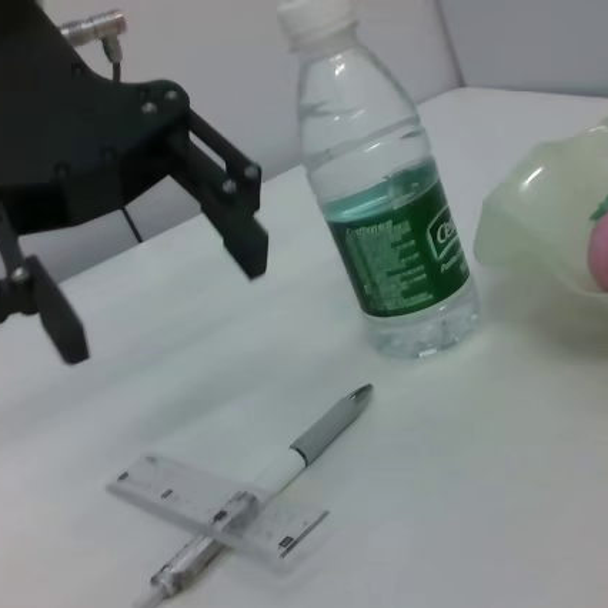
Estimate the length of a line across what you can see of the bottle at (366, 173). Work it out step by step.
Real size ≈ 5.6 cm
Edges: (315, 190), (430, 154)
Apparent size = sqrt((430 - 315)^2 + (190 - 154)^2) = 121 px
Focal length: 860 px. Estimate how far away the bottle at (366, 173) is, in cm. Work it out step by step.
Distance from the camera = focal length * real size / apparent size = 860 * 5.6 / 121 = 39.8 cm
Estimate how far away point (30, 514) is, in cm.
44.5
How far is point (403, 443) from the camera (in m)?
0.383
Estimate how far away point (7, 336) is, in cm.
70.5
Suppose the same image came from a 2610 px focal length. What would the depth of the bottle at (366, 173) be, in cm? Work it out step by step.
Distance from the camera = focal length * real size / apparent size = 2610 * 5.6 / 121 = 120.8 cm
